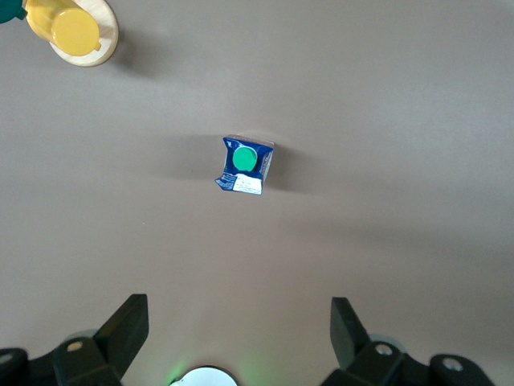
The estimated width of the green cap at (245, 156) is three centimetres.
